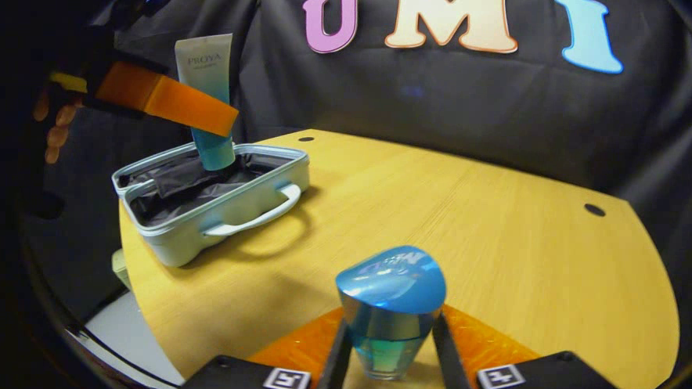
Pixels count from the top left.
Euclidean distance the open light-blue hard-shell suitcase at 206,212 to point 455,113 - 65.0 centimetres.
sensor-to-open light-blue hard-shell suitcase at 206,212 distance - 29.6 centimetres.
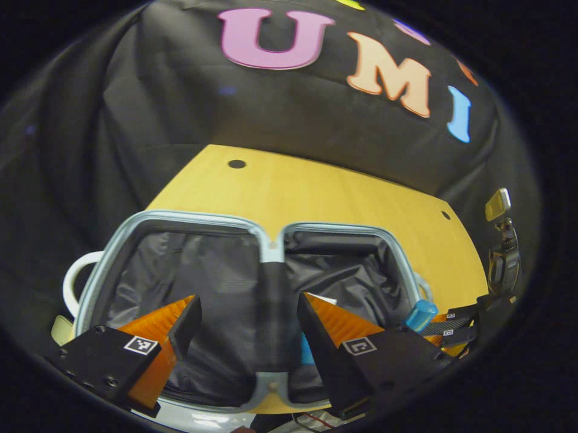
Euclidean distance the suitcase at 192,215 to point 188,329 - 20.1 centimetres.
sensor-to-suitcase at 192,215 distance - 25.2 centimetres.
